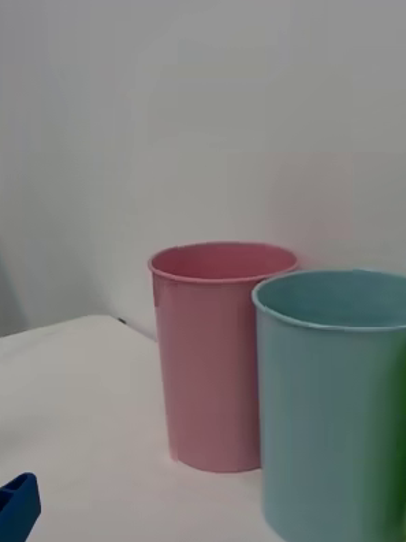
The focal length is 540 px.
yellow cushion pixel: not visible
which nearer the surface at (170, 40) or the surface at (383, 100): the surface at (383, 100)
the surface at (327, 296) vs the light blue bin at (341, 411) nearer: the light blue bin at (341, 411)
